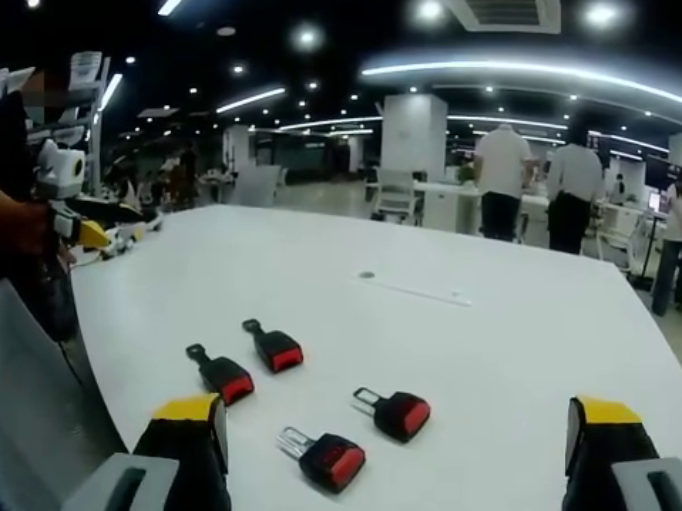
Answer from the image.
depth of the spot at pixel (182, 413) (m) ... 0.085
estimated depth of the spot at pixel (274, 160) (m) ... 7.011
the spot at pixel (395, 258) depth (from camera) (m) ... 0.932
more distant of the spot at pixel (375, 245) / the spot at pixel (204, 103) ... spot at pixel (204, 103)
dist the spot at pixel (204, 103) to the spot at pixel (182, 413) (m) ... 7.880
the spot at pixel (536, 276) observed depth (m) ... 0.751
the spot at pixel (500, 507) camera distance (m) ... 0.169
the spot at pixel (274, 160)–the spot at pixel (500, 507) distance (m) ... 7.520
